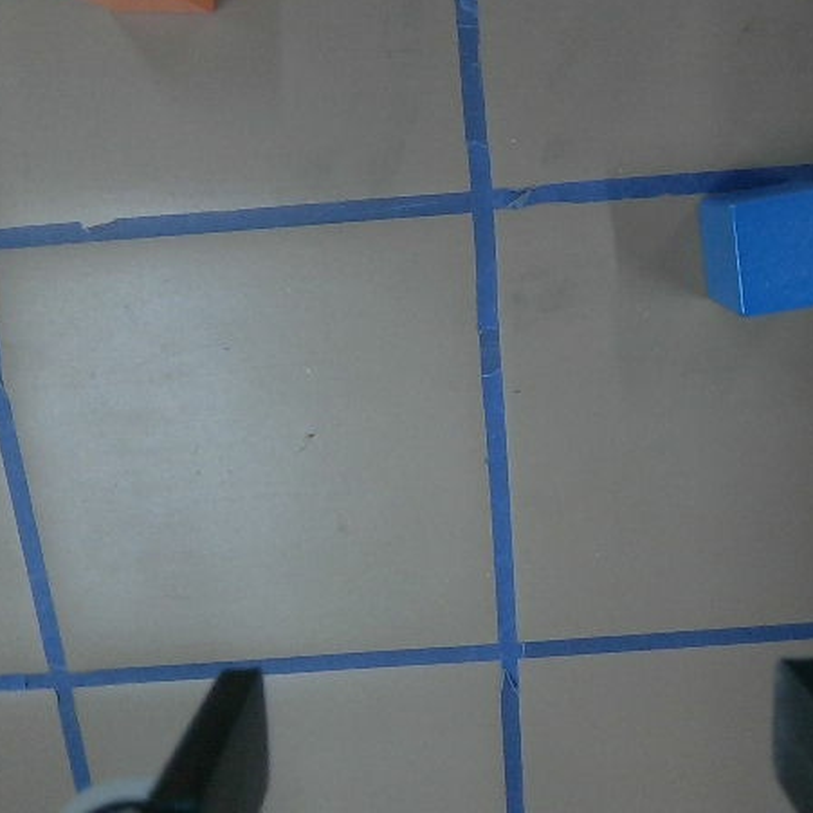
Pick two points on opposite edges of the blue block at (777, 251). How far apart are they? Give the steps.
True size ~ 5.1 cm
Opposite edges: (772, 188), (783, 310)
Apparent size = sqrt((783 - 772)**2 + (310 - 188)**2) = 122 px
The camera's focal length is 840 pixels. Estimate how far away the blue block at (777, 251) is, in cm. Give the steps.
Distance from the camera = focal length * true size / apparent size = 840 * 5.1 / 122 = 35.1 cm
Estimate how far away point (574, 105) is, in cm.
38.1
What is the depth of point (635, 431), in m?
0.42
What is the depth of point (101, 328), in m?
0.41
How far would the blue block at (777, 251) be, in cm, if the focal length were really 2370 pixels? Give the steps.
Distance from the camera = focal length * true size / apparent size = 2370 * 5.1 / 122 = 99.1 cm
